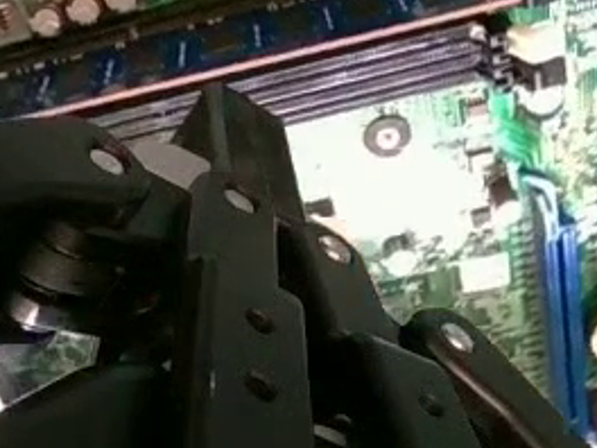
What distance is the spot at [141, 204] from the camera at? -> The spot at [141, 204] lies at roughly 11.3 cm from the camera.
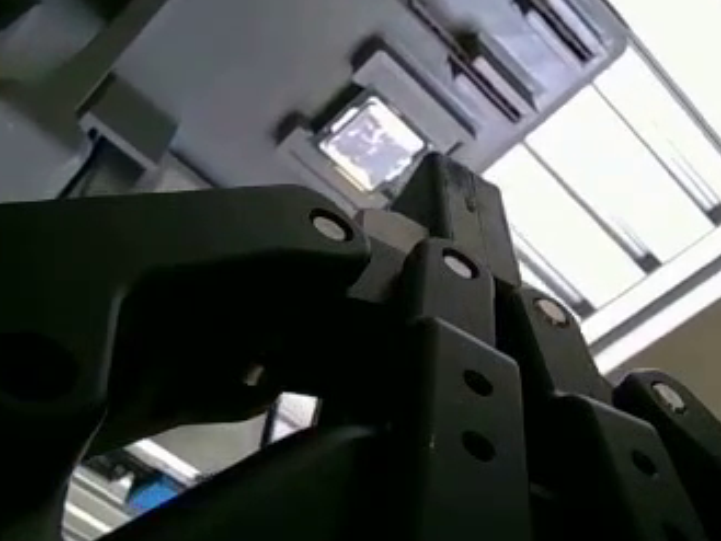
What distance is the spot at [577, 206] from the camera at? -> The spot at [577, 206] lies at roughly 38.9 cm from the camera.
